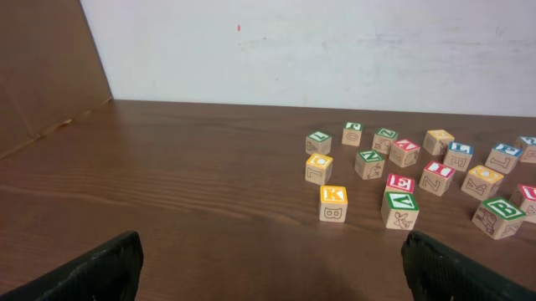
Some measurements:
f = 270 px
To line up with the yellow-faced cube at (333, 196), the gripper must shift right.
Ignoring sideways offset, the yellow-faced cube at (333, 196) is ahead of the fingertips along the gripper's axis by 19cm.
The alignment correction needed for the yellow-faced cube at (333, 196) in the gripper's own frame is 7cm right and 11cm down.
